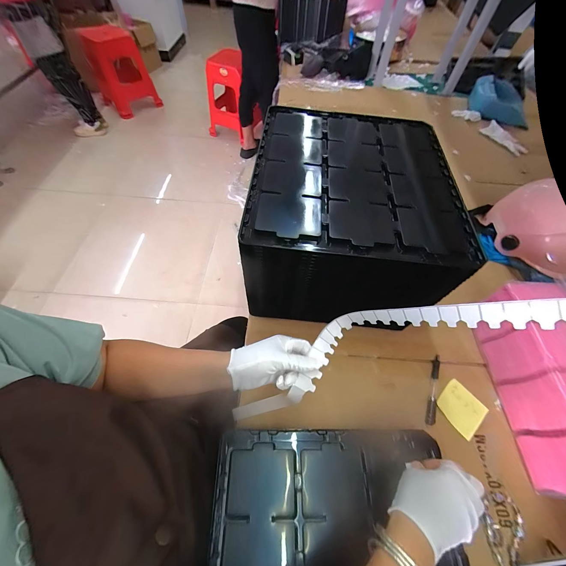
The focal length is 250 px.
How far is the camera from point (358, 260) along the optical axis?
358mm

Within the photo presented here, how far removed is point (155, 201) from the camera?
1814 millimetres

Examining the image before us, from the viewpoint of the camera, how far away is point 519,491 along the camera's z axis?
0.41 m

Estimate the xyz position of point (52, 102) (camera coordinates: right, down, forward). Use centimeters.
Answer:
(-171.1, -133.9, 187.1)

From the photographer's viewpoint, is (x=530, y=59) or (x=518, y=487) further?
(x=530, y=59)

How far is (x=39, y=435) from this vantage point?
20.7 cm

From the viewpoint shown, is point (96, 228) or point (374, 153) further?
point (96, 228)

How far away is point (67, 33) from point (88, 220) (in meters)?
1.14

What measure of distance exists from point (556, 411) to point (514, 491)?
0.489ft

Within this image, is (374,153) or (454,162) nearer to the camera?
(374,153)

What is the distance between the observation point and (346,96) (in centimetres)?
111.9

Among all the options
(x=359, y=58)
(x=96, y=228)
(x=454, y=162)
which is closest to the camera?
(x=454, y=162)

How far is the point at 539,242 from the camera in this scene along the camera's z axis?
1.971 ft

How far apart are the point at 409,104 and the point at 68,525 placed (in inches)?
56.62

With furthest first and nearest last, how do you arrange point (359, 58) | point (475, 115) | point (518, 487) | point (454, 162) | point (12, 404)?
point (359, 58)
point (475, 115)
point (454, 162)
point (518, 487)
point (12, 404)

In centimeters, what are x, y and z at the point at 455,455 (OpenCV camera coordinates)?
(29.2, 29.3, 42.8)

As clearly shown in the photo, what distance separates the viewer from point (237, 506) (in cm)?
34.9

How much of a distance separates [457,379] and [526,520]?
0.21 m

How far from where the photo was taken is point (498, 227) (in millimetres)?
666

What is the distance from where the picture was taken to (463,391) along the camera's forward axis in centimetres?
48.8

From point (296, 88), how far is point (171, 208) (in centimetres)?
118.1

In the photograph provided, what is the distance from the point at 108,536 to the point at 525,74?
2073 millimetres

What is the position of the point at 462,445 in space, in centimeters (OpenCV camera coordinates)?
(31.3, 28.3, 44.0)
